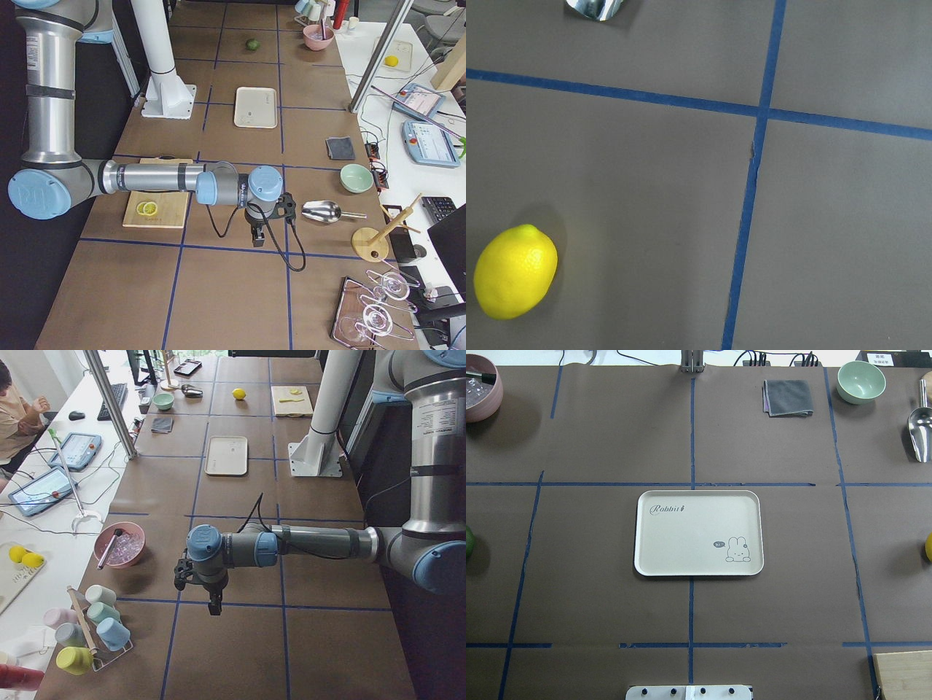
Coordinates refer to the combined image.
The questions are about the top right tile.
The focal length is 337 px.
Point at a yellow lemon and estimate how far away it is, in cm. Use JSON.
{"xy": [515, 271], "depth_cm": 28.7}
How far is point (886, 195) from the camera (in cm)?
31.8
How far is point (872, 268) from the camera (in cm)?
32.1
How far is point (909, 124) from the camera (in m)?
0.315
